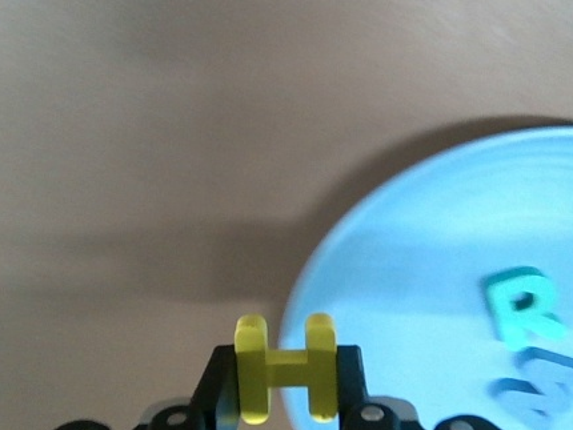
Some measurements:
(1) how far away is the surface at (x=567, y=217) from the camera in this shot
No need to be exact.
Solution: 192 mm
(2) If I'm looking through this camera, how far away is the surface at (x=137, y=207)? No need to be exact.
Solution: 214 mm
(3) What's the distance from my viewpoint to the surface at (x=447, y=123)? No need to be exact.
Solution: 187 mm
